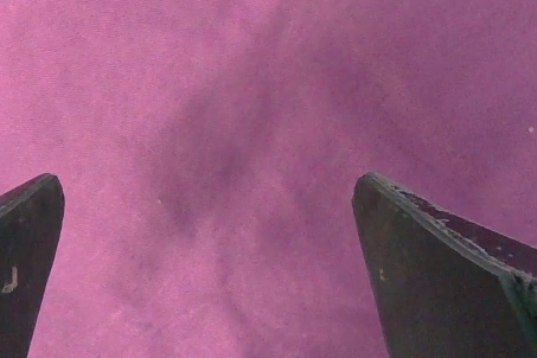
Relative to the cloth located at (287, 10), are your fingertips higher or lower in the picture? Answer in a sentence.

The fingertips are lower in the picture.

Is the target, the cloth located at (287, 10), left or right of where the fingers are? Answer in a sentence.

In the photo, the cloth located at (287, 10) is found to the right of the gripper.

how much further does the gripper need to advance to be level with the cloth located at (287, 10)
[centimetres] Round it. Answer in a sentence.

Along the tool axis, the cloth located at (287, 10) sits beyond the tool tip by 10 cm.

